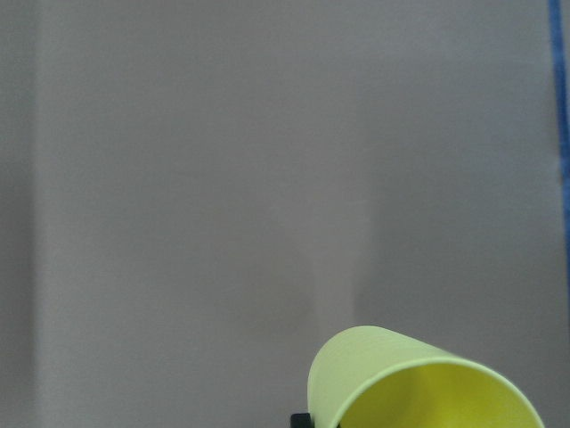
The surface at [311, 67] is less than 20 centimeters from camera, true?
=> no
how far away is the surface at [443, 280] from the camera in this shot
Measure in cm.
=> Approximately 26.0 centimeters.
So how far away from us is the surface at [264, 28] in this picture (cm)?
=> 25.3 centimeters or so.
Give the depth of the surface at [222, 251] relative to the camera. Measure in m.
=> About 0.242 meters.
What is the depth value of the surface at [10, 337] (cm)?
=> I'd estimate 22.3 centimeters.
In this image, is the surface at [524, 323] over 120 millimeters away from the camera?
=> yes
